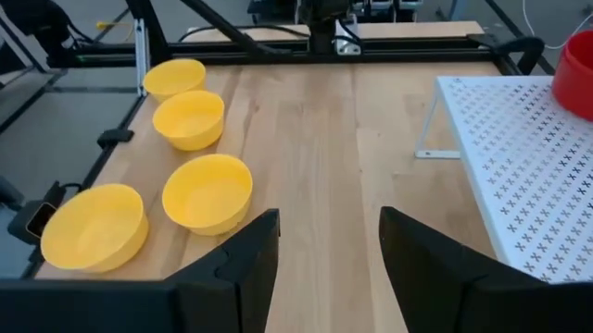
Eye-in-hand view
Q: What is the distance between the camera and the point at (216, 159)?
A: 432 mm
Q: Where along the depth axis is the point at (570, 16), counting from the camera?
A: 2356 mm
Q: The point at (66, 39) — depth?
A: 674 mm
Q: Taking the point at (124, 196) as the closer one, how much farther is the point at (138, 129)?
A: 145 mm
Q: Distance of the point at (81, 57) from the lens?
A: 698 mm
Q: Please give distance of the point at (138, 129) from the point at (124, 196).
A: 191 mm
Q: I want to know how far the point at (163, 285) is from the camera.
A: 35 mm
